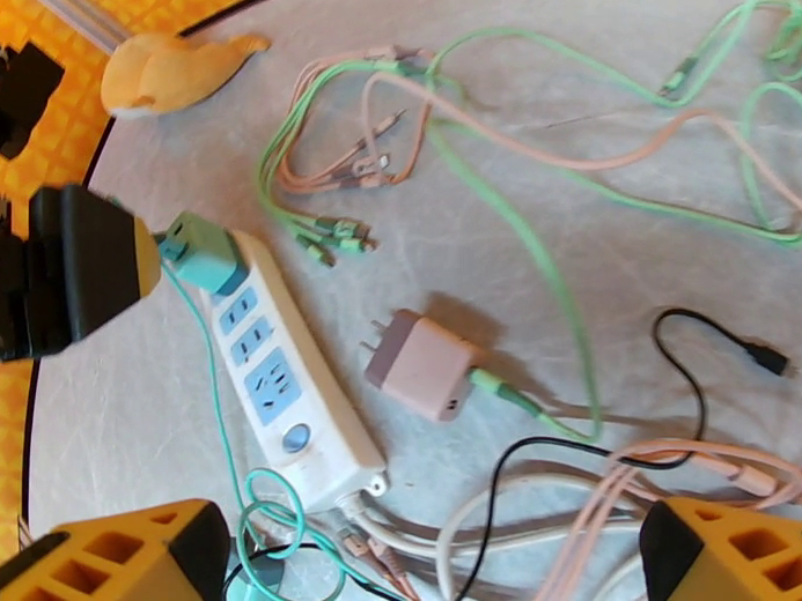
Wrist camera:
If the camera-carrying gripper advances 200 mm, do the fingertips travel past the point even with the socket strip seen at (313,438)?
Yes.
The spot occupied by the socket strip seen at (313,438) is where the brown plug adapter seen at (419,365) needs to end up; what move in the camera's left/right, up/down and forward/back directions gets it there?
Left 54 mm; down 41 mm; forward 7 mm.
